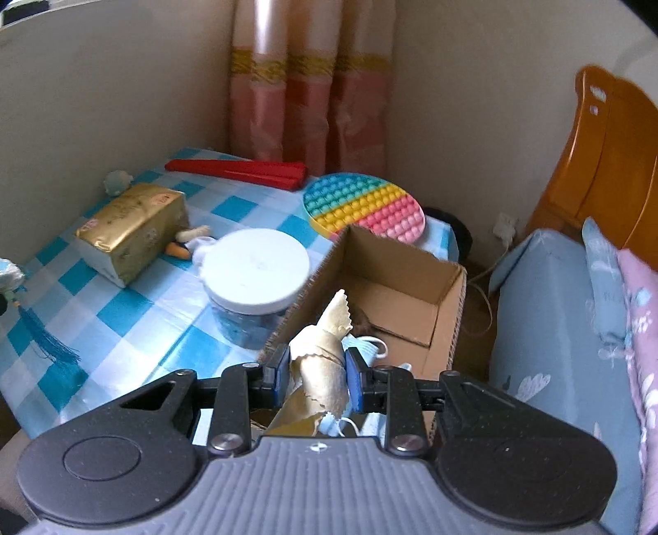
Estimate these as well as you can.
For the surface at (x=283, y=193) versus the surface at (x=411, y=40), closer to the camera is the surface at (x=283, y=193).
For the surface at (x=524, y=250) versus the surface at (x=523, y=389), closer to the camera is the surface at (x=523, y=389).
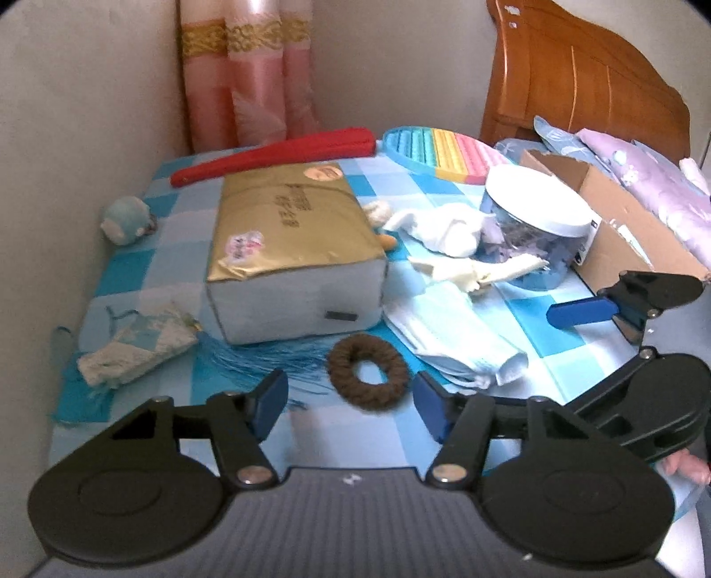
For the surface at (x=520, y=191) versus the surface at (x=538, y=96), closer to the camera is the surface at (x=520, y=191).
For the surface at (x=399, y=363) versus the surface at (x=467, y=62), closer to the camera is the surface at (x=399, y=363).
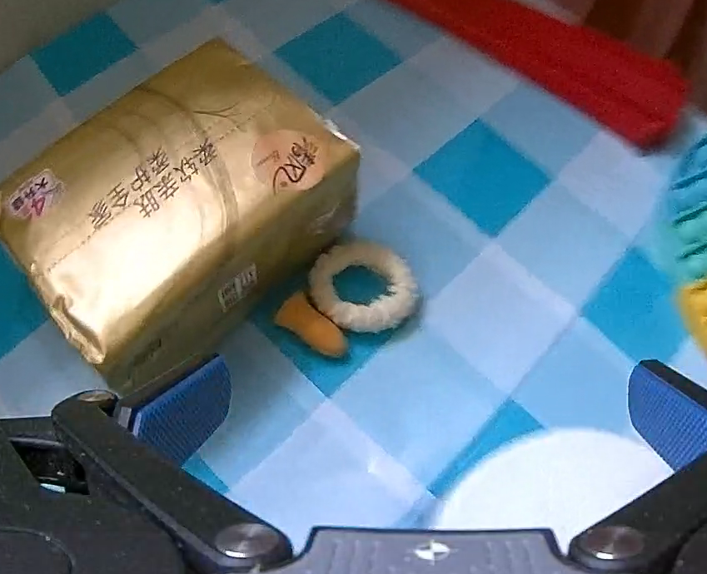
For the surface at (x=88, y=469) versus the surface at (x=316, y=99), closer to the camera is the surface at (x=88, y=469).
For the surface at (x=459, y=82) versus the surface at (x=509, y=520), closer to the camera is the surface at (x=509, y=520).
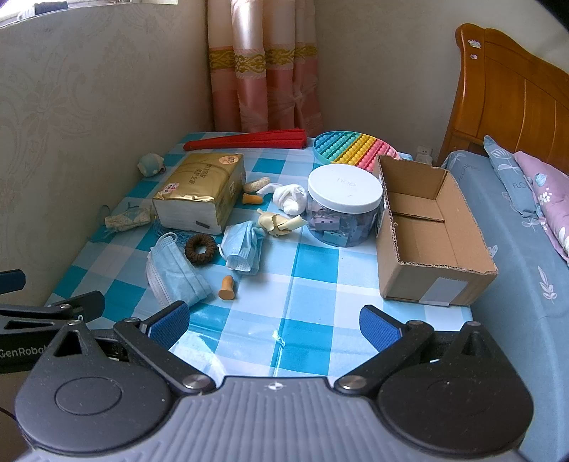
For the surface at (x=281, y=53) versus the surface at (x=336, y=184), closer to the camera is the surface at (x=336, y=184).
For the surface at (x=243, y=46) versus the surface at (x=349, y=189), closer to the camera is the surface at (x=349, y=189).
